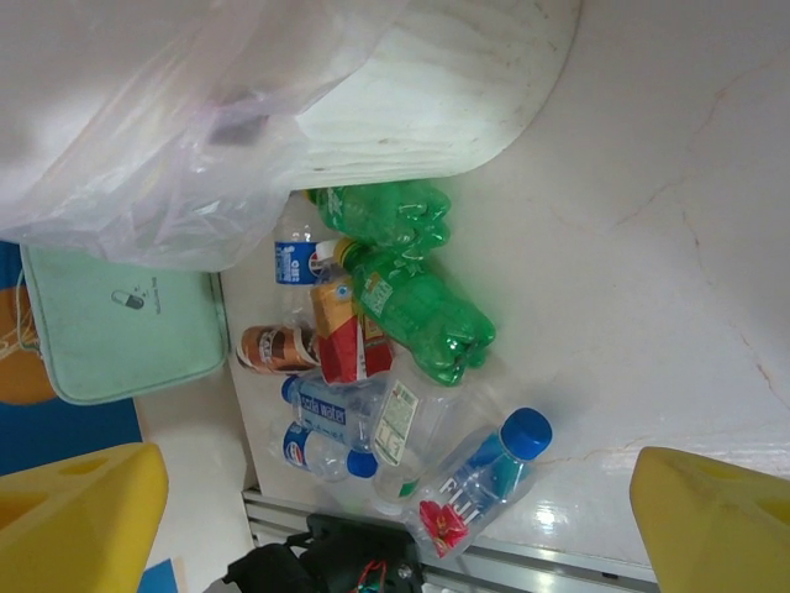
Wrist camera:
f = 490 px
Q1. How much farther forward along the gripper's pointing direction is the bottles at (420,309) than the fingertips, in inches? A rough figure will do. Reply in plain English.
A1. In the gripper's forward direction, the gap from the tips to the bottles at (420,309) measures 10 in.

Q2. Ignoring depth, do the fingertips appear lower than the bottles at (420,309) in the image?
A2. Yes.

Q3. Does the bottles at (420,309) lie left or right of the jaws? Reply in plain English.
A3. The bottles at (420,309) lies to the gripper's right.

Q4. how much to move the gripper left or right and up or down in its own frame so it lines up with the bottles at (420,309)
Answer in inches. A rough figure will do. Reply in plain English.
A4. In the tool frame, pointing the fingers straight at the bottles at (420,309) calls for a shift of 1 in to the right and 4 in down.

